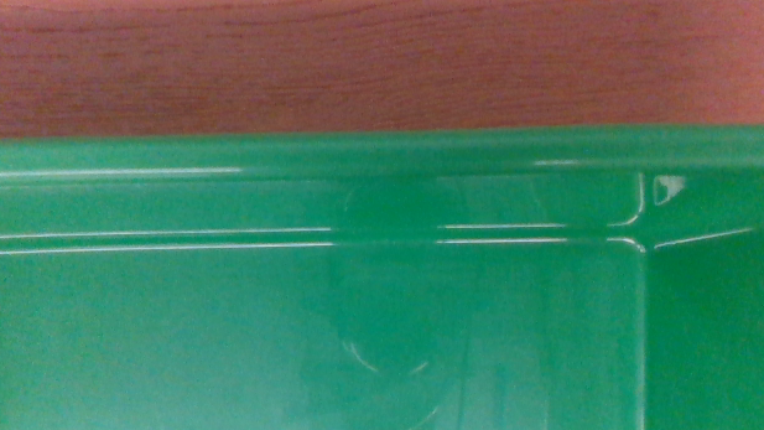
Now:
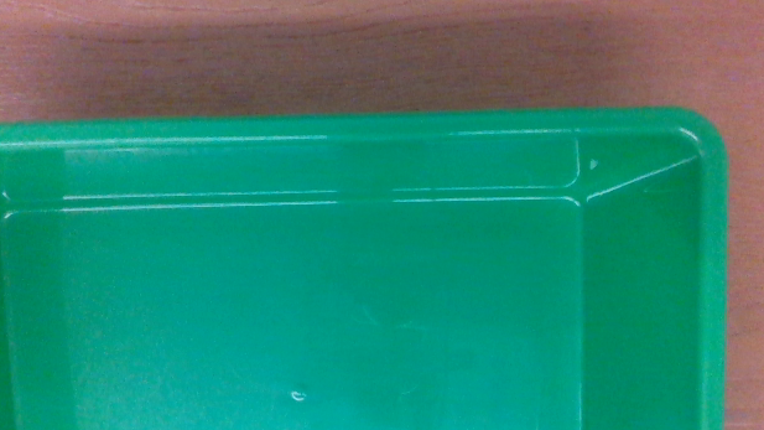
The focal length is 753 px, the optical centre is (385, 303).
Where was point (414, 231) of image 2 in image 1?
[421, 281]
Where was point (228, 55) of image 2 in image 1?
[173, 47]
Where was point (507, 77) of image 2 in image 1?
[546, 78]
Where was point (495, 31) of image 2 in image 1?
[531, 16]
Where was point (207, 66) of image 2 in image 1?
[145, 62]
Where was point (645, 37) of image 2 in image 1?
[732, 25]
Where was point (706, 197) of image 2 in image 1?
out of view
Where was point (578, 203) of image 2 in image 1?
[642, 248]
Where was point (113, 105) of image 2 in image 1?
[20, 115]
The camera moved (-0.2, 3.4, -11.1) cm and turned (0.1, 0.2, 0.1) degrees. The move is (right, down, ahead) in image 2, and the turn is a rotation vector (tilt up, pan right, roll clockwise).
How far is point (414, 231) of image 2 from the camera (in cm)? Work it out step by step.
Same point in image 1: (421, 281)
Lens distortion: small
Corrected for the turn = (421, 281) rotated by (-0.1, -0.2, -0.1) degrees = (418, 282)
Shift in y = 282 - 231 = 51 px
Pixels from centre = 282 - 303 = -21 px
Depth = (focal length · move down - pixels from centre · move ahead) / shift = (753 · 3.4 - (-21) · (-11.1)) / 51 = (2560.2 - 233.1) / 51 = 2327.1 / 51 = 45.6 cm
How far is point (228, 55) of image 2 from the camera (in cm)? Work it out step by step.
Same point in image 1: (173, 47)
Lens distortion: small
Corrected for the turn = (173, 47) rotated by (-0.1, -0.2, -0.1) degrees = (170, 49)
Shift in x = 170 - 228 = -58 px
Pixels from centre = 170 - 385 = -215 px
Depth = (focal length · move right - pixels from centre · move ahead) / shift = (753 · (-0.2) - (-215) · (-11.1)) / (-58) = (-150.6 - 2386.5) / (-58) = -2537.1 / (-58) = 43.7 cm
